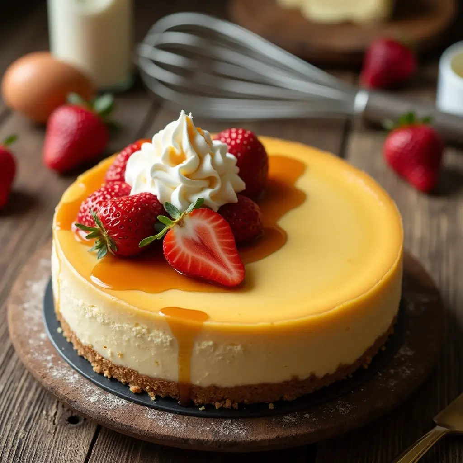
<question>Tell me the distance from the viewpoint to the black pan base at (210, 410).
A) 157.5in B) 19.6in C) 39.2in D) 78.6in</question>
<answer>B</answer>
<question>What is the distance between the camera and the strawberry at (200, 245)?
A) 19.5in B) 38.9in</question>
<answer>A</answer>
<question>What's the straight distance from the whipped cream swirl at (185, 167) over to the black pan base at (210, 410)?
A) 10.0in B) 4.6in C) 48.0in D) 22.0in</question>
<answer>B</answer>
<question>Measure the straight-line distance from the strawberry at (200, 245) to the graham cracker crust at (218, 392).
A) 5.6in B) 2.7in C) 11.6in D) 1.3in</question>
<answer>B</answer>
